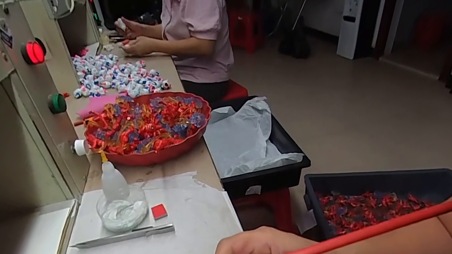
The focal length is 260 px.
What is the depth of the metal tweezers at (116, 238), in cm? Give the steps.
Opposite edges: (70, 246), (174, 226)
Physical size across the line of sight ≈ 14.1 cm
Apparent size = √((174 − 70)² + (246 − 226)²) = 106 px
Distance = focal length × physical size ÷ apparent size = 260 × 14.1 ÷ 106 = 34.6 cm
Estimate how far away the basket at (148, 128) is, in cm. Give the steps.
Opposite edges: (84, 133), (209, 120)
Physical size across the line of sight ≈ 25.7 cm
Apparent size = √((209 − 84)² + (133 − 120)²) = 126 px
Distance = focal length × physical size ÷ apparent size = 260 × 25.7 ÷ 126 = 53.0 cm
